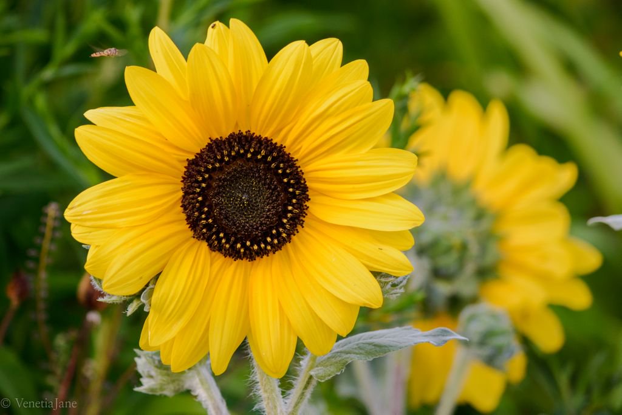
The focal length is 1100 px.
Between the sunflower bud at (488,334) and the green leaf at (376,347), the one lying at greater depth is the sunflower bud.
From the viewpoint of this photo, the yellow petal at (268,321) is 29.1 cm away.
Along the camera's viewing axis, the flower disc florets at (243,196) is 31.5 cm out.
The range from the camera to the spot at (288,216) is 30.9 cm.
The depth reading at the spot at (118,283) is 27.9 cm.
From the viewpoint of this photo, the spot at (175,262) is 29.5 cm away.
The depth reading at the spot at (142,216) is 29.0 cm.
